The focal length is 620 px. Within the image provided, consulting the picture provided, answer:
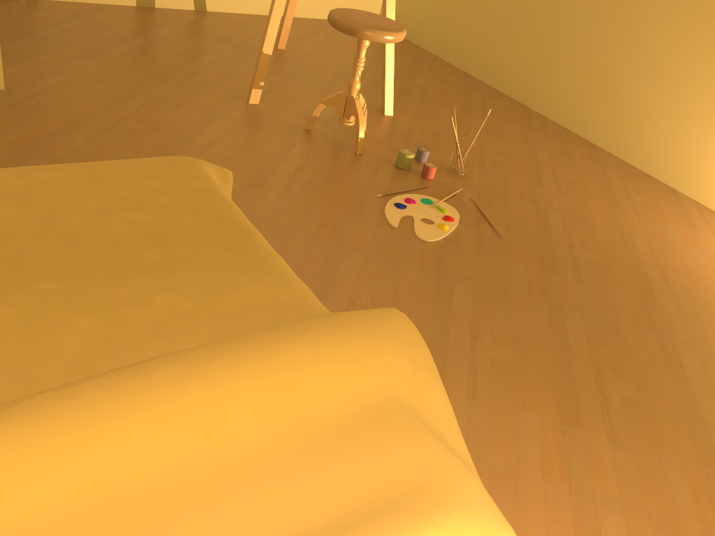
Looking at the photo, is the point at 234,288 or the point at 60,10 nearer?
the point at 234,288

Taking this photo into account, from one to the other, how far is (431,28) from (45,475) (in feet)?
14.9

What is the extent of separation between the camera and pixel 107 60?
314 centimetres

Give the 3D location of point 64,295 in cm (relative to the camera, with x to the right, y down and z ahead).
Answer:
(-49, 5, 104)

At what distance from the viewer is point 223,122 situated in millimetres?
2818

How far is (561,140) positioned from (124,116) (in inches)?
95.5

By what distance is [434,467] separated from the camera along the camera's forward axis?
0.91 metres

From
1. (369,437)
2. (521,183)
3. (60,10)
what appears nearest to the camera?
(369,437)

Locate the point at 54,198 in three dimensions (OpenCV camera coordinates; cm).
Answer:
(-62, -14, 127)

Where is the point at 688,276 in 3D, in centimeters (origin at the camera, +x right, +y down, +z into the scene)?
(137, 4, 256)

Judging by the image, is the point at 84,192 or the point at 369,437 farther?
the point at 84,192

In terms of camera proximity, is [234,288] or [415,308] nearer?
[234,288]

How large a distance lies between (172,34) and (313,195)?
195cm

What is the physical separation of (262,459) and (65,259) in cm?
55

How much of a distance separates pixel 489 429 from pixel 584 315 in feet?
2.46

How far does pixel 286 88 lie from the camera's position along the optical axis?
338 cm

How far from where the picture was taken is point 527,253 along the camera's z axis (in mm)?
2420

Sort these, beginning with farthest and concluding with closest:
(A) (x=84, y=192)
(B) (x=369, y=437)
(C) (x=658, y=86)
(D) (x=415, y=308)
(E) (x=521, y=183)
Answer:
(C) (x=658, y=86) > (E) (x=521, y=183) > (D) (x=415, y=308) > (A) (x=84, y=192) > (B) (x=369, y=437)

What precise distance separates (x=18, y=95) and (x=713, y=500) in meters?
2.85

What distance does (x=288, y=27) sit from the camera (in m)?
3.84

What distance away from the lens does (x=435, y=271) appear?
85.2 inches

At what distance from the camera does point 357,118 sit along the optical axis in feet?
9.22

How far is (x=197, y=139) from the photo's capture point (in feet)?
8.58
